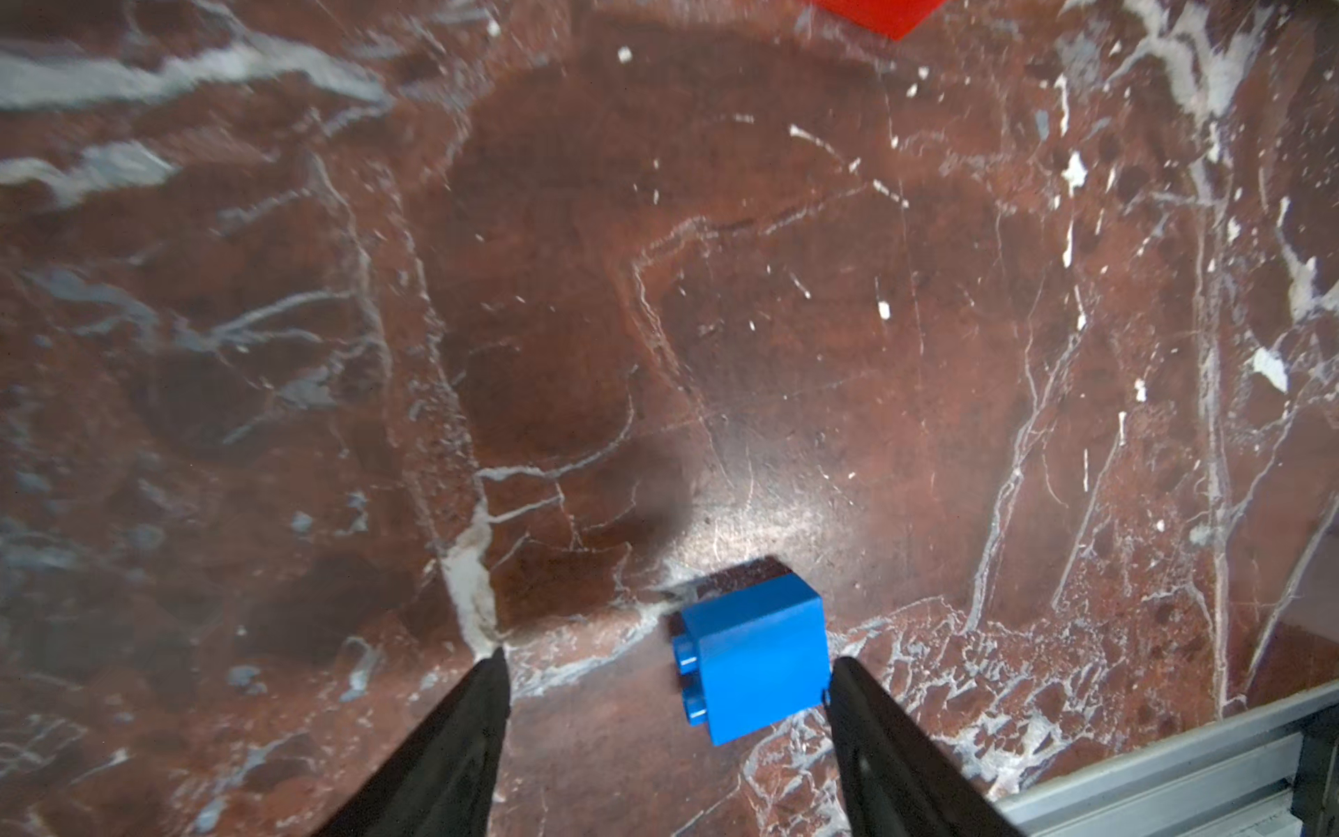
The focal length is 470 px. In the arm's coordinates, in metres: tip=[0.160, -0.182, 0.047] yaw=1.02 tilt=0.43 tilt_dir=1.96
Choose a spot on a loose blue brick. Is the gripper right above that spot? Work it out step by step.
Loose blue brick: at (754, 653)
Where the gripper would land: (624, 587)
Error right in the picture ≈ 0.034 m
Error up in the picture ≈ -0.015 m
Picture right, in the arm's axes = (cos(yaw), sin(yaw)) = (cos(1.02), sin(1.02)) = (0.523, 0.852)
Picture up, in the arm's axes = (-sin(yaw), cos(yaw)) = (-0.852, 0.523)
Move = error right * picture right + error up * picture up = 0.034 * (0.523, 0.852) + (-0.015) * (-0.852, 0.523) = (0.031, 0.021) m
Target = tip + move = (0.160, -0.182) + (0.031, 0.021) = (0.191, -0.161) m
Length of the move = sqrt(0.031^2 + 0.021^2) = 0.037 m
Lined up (within 0.02 m)? 0.037 >= 0.02, so no
